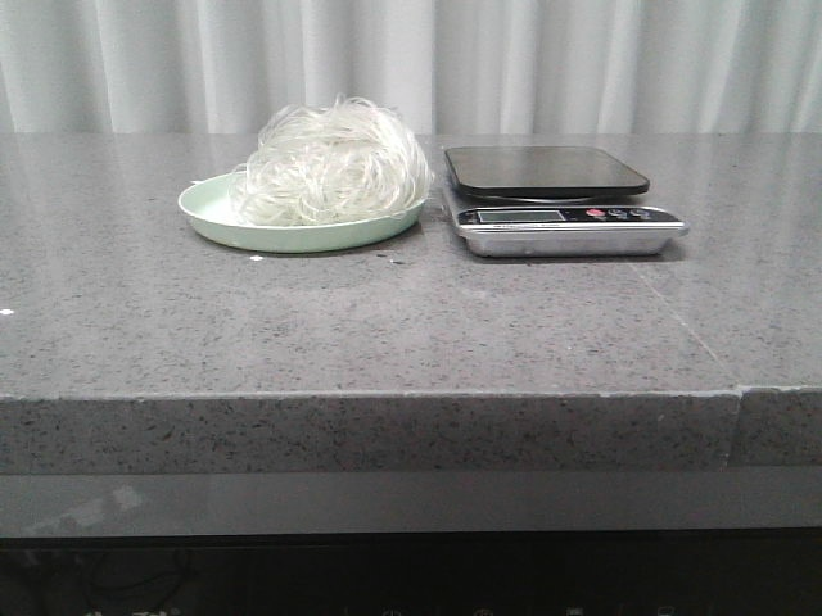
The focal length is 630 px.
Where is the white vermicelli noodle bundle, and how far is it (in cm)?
(346, 159), 41.4 cm
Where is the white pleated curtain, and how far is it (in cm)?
(68, 67), 86.5 cm
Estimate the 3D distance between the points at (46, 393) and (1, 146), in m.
0.872
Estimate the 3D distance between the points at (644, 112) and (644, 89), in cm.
3.2
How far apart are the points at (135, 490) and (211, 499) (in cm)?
3.5
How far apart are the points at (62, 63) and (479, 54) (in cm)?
56.7
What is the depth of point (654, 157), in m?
0.928
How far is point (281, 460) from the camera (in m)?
0.270
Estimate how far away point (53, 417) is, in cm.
26.1
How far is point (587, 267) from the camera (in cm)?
39.5
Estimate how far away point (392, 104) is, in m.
0.848
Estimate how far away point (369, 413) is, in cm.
26.2
